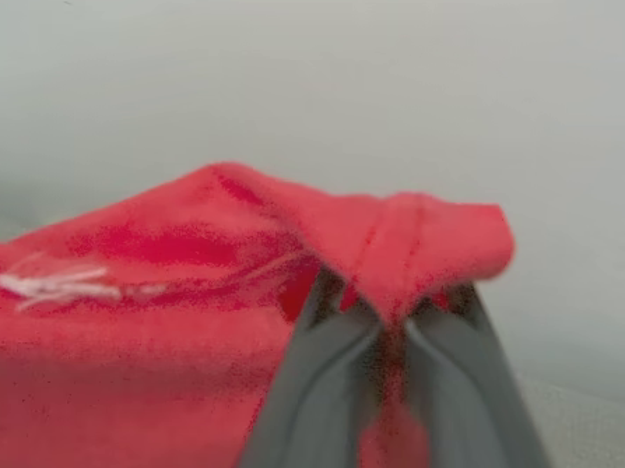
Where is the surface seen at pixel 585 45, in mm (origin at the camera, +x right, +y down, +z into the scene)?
(208, -145, 499)

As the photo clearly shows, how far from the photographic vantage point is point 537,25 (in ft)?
1.66

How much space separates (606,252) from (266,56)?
14.20 inches

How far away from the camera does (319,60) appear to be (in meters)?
0.61

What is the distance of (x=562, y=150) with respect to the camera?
1.841 feet

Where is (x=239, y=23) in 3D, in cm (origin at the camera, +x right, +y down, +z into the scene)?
(-6.6, -19.3, 62.4)

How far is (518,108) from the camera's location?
0.56 meters

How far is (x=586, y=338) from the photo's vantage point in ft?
2.22

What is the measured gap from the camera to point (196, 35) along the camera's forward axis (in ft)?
2.15

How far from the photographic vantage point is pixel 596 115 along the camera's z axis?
0.53 m

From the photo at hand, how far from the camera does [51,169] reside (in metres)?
0.89

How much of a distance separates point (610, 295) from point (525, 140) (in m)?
0.18

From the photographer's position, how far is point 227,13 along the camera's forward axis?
62.4 cm

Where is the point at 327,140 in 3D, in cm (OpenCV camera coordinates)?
(1.5, -9.1, 66.2)
